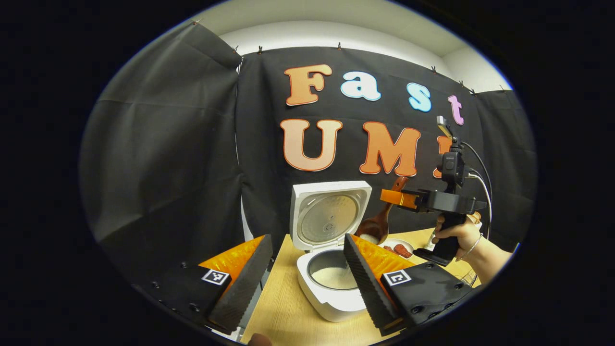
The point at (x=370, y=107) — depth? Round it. The point at (x=370, y=107) sits about 0.72m away.
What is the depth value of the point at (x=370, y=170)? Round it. Around 0.77m.
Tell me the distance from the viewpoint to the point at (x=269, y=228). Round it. Around 0.98m.
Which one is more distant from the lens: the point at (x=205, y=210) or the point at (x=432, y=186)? The point at (x=432, y=186) sits farther back.
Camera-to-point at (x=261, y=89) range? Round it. The point at (x=261, y=89) sits about 0.79m away.
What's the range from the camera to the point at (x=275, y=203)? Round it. Maybe 0.95m.
